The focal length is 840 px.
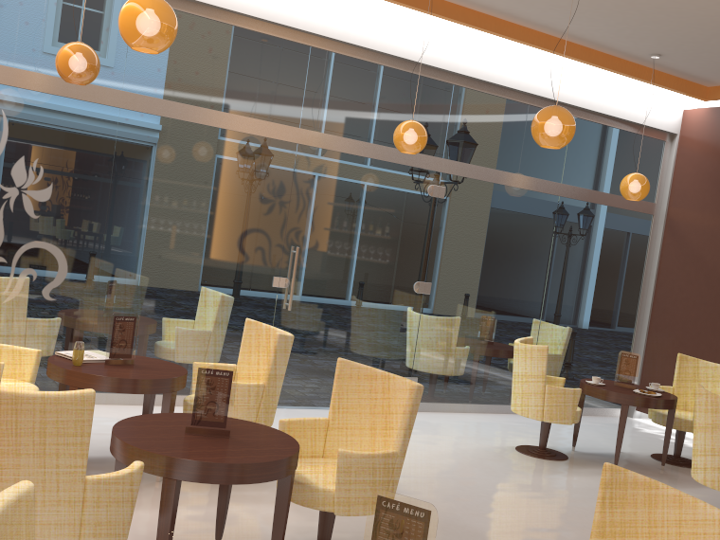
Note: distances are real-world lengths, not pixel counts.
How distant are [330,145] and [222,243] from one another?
1.40 metres

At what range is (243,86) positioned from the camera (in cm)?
750

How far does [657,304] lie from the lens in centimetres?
1018

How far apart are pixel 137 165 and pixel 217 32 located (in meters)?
1.36

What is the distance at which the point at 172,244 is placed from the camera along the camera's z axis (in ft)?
24.0

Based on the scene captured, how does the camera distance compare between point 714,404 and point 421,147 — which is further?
point 421,147

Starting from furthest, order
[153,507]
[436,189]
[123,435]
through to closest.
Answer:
[436,189]
[153,507]
[123,435]

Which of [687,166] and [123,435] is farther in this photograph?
[687,166]

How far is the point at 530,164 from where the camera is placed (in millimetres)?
9197

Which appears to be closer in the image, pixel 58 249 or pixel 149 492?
pixel 149 492

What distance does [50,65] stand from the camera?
22.0 ft

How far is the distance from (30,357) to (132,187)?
203cm

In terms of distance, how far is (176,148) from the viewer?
23.8ft

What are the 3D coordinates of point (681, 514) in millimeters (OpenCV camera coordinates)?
(1089, 829, 2823)

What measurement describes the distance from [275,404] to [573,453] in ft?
11.4

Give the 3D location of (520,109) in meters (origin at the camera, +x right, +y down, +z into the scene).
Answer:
(1.73, -1.73, 9.06)

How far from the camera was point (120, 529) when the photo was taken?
129 inches

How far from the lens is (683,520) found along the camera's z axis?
9.22 ft

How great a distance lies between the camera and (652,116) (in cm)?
991

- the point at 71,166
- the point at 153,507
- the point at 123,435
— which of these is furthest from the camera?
the point at 71,166

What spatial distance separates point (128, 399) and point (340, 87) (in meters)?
3.45

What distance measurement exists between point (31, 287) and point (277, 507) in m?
3.83

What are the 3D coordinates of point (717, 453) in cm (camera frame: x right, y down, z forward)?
(243, 124, 566)
